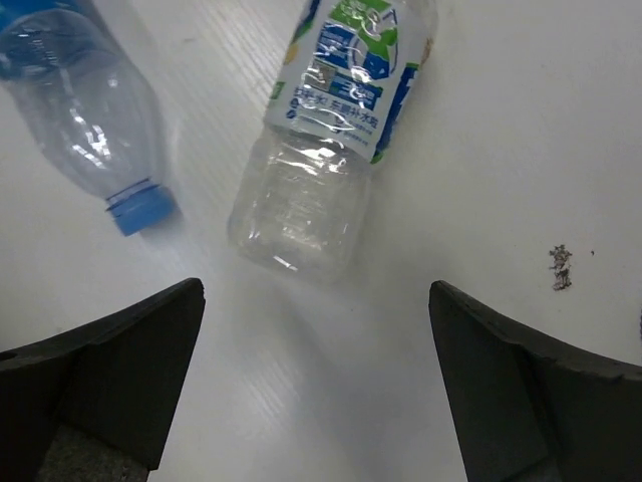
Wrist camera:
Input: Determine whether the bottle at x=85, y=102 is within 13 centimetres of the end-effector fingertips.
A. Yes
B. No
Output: B. No
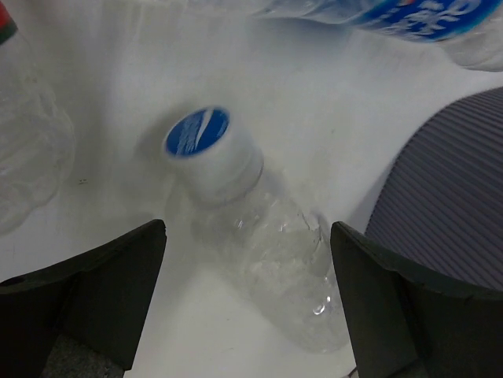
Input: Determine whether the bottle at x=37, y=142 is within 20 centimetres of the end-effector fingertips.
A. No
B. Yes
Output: B. Yes
